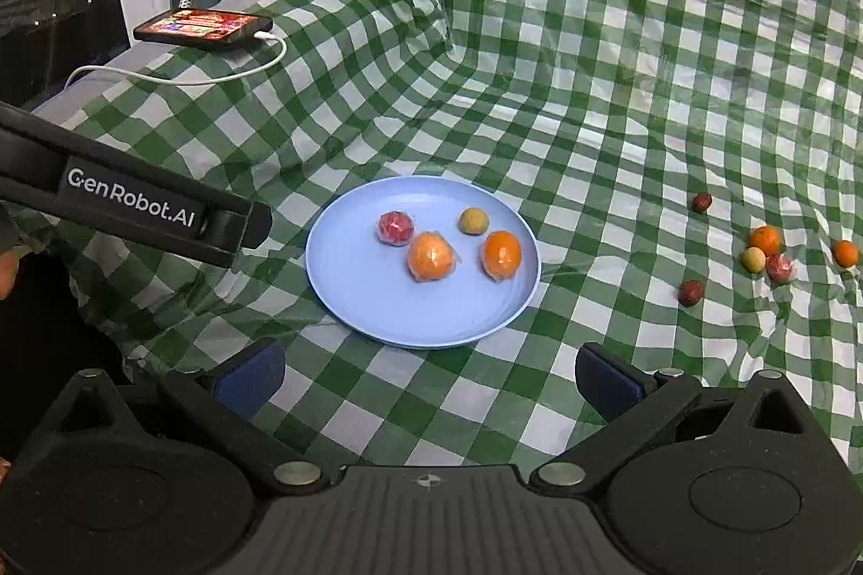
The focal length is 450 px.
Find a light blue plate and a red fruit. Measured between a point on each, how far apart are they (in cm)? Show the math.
Light blue plate: pixel (375, 311), depth ≈ 35.6 cm
Red fruit: pixel (396, 228), depth ≈ 39.7 cm
Difference across the image ≈ 6.9 cm
Depth difference = 39.7 - 35.6 = 4.1 cm
Distance = √(difference across the image² + depth difference²) = √(6.9² + 4.1²) = 8.0 cm
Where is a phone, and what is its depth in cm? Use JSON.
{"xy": [204, 27], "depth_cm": 39.0}
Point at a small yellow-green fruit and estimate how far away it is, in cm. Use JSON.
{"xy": [472, 221], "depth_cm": 42.0}
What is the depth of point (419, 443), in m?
0.280
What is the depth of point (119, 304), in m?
0.286
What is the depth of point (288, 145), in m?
0.425
